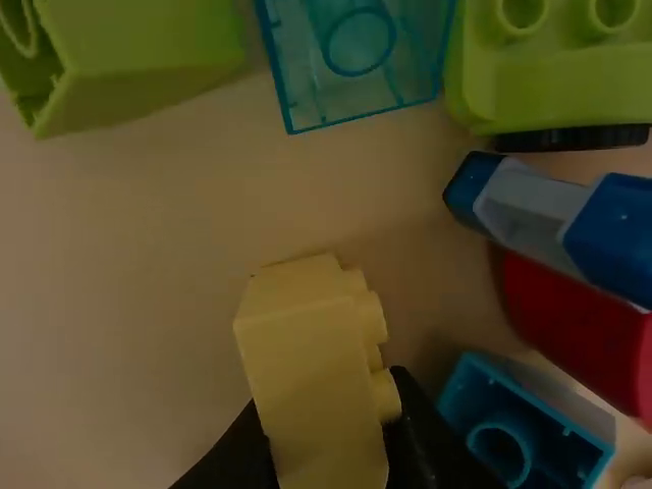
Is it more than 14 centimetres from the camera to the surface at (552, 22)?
No

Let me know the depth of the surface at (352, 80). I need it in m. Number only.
0.079

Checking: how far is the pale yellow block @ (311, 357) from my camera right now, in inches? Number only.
2.5

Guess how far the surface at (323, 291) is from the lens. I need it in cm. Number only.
6.9

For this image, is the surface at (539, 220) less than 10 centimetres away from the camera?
Yes

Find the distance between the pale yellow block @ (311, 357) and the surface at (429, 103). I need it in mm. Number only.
60

